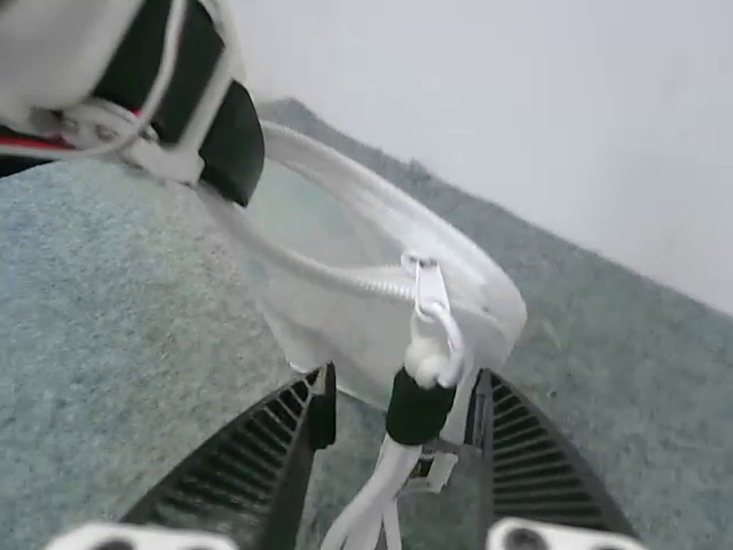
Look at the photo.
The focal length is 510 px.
Taking depth into account, pixel (113, 355) and pixel (112, 142) are 0.281 m apart.
Between pixel (641, 324) and pixel (556, 100), the distance is 0.199 m.
In the comparison between pixel (326, 500) and pixel (556, 100), the closer to the camera is pixel (326, 500).
For pixel (641, 324) versus pixel (112, 142), closer to the camera is pixel (112, 142).
From the look of it, pixel (23, 283) is 0.408 m from the camera.
The camera depth at pixel (113, 355) is 0.366 m.
In this image, the depth of pixel (357, 399) is roughly 0.324 m.
